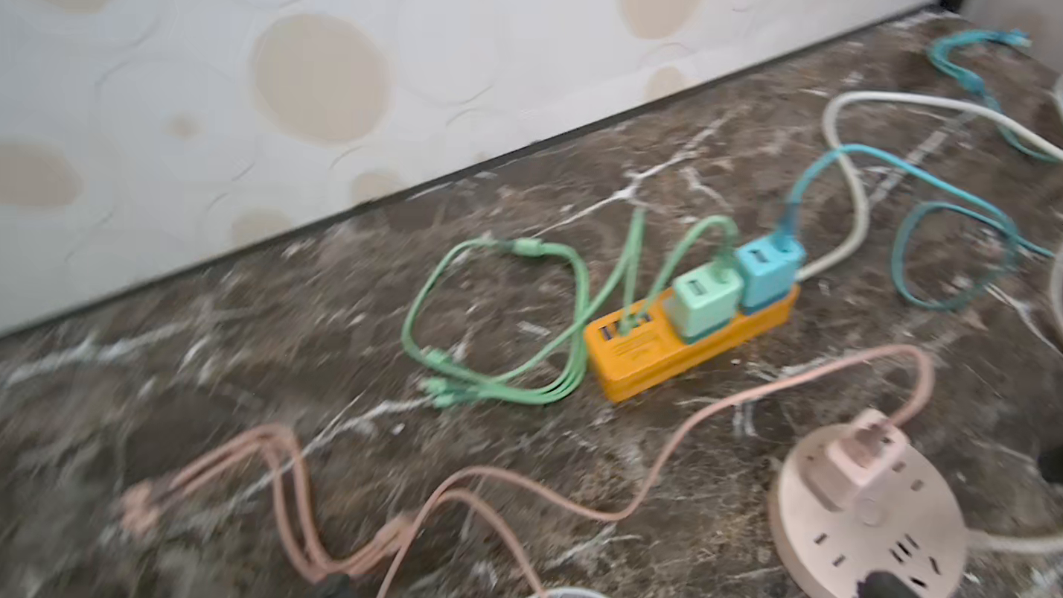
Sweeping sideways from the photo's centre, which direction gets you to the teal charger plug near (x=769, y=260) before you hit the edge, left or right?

right

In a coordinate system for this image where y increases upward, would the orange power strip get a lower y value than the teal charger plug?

yes

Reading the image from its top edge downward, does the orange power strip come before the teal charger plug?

no

